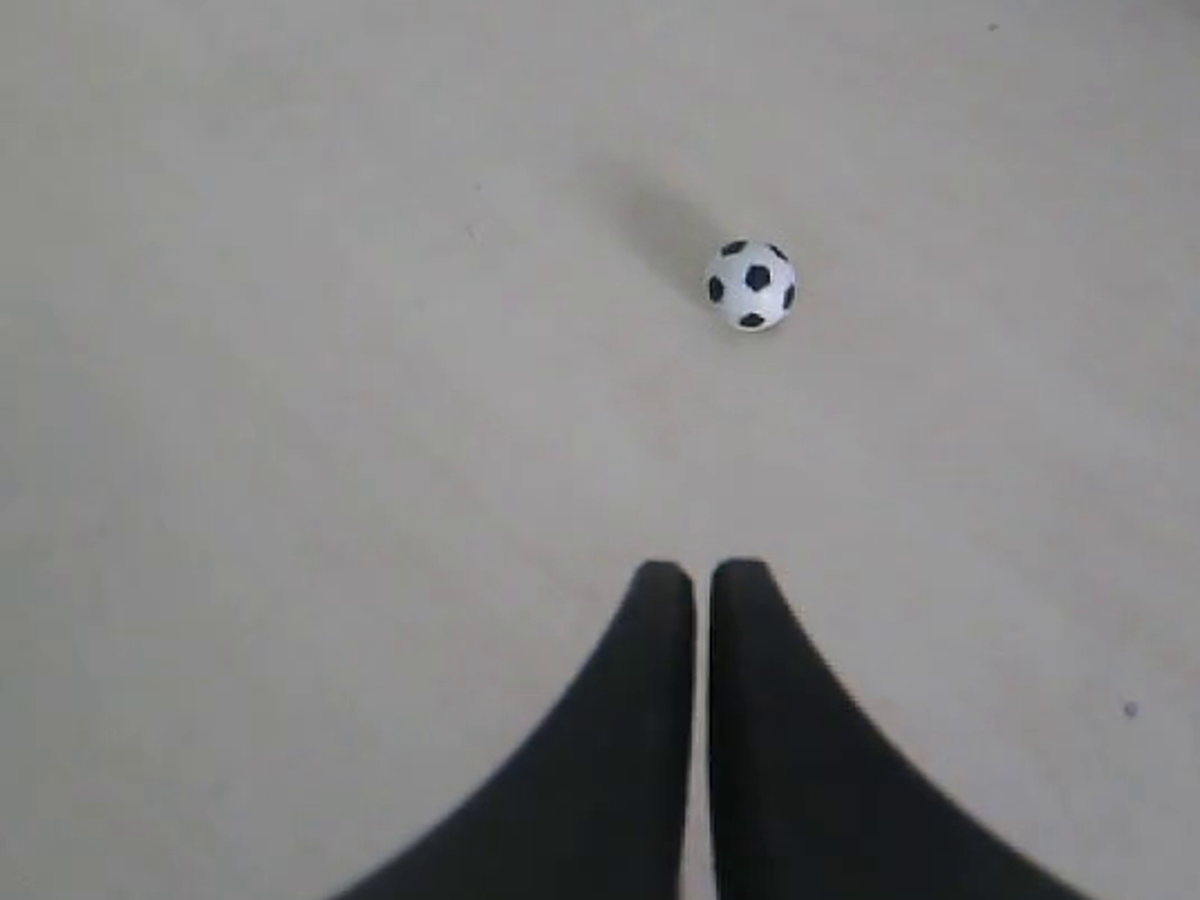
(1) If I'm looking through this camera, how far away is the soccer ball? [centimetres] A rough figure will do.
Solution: about 42 centimetres
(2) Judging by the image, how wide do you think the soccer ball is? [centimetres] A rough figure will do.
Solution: about 3 centimetres
